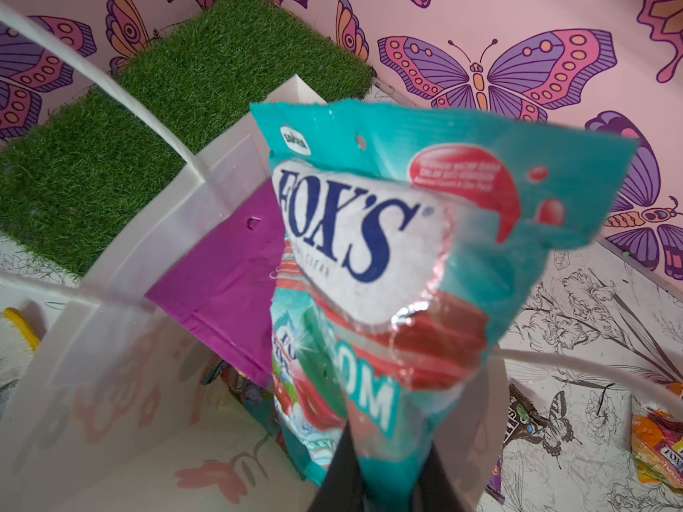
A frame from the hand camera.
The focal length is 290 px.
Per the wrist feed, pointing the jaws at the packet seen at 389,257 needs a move up.
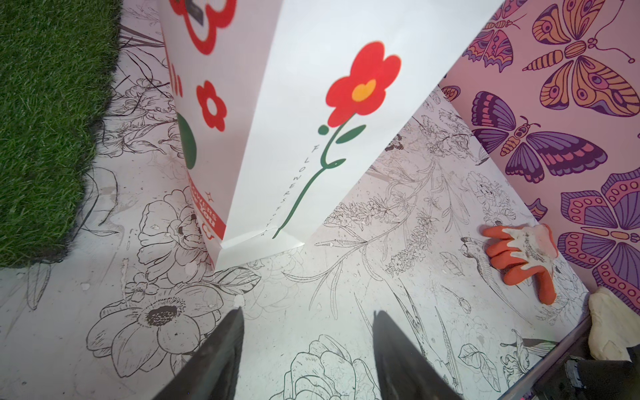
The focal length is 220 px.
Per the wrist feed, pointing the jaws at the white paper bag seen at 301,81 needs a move up.
